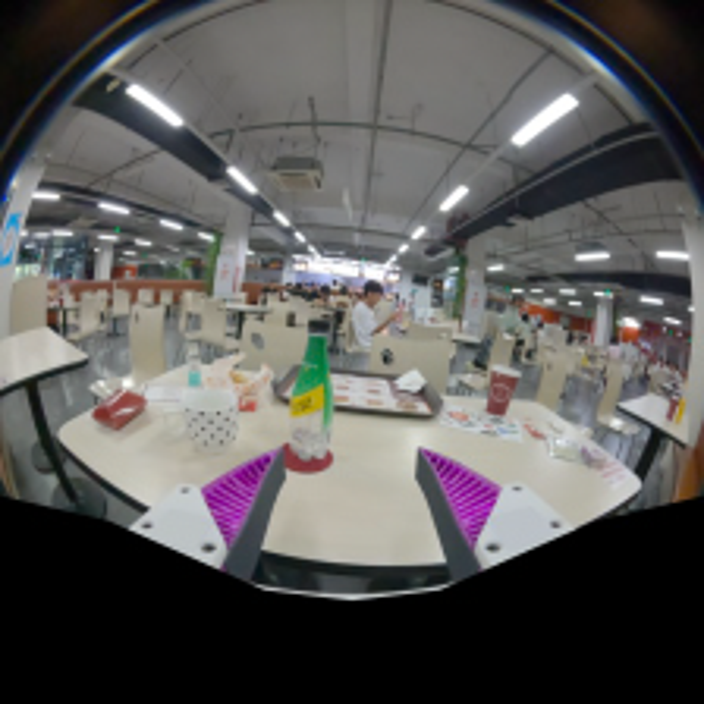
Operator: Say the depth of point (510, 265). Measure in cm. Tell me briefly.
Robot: Depth: 680 cm.
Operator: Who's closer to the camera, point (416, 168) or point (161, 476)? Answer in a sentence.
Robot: Point (161, 476) is nearer the lens.
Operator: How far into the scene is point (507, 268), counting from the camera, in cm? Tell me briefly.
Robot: Somewhere near 687 cm.
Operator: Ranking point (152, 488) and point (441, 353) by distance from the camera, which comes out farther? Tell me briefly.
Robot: point (441, 353)
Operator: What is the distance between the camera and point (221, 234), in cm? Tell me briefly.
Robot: Maybe 653 cm.
